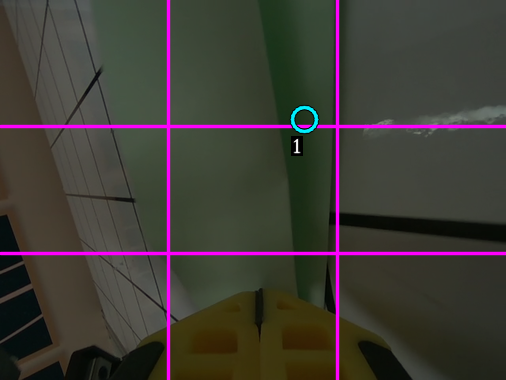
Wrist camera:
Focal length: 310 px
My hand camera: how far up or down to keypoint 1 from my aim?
Up by 5.2 centimeters.
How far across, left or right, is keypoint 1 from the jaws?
Right by 1.3 centimeters.
